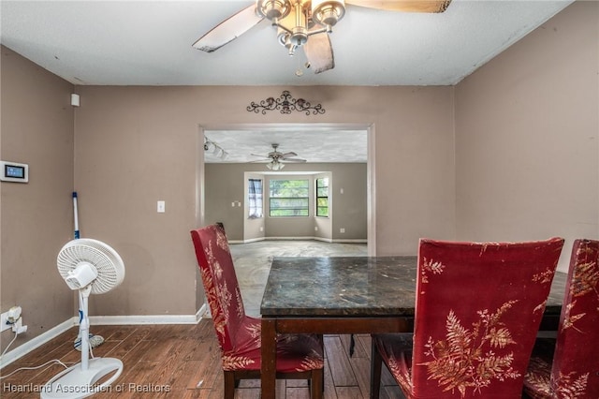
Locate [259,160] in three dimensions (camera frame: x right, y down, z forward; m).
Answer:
(-1.02, -0.99, 6.86)

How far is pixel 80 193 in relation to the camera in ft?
8.30

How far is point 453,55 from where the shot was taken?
6.73ft

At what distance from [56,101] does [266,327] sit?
8.91 feet

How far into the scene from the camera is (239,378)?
3.91 ft

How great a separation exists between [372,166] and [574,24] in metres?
1.53

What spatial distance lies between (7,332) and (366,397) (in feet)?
8.15

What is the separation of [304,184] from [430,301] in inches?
295

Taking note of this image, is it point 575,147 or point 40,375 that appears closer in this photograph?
point 575,147

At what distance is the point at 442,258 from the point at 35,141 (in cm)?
292

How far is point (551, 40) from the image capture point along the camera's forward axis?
1.61 meters

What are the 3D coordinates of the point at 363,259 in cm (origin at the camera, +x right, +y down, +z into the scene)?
(44, 42, 185)

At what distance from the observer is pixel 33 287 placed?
210 centimetres

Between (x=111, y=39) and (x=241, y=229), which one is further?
(x=241, y=229)

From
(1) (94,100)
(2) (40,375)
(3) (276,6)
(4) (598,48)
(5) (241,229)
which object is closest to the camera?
(3) (276,6)

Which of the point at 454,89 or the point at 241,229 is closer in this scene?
the point at 454,89

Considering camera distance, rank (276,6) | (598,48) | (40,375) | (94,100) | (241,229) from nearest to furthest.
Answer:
(276,6)
(598,48)
(40,375)
(94,100)
(241,229)

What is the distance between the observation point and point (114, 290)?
2502 mm

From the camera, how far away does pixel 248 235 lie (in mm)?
7637

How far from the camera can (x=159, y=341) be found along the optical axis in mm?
2207

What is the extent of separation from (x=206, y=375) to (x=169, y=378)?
22 cm

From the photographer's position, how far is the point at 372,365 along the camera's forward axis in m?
1.45

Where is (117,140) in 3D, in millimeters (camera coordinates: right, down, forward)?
(-1729, -564, 2545)
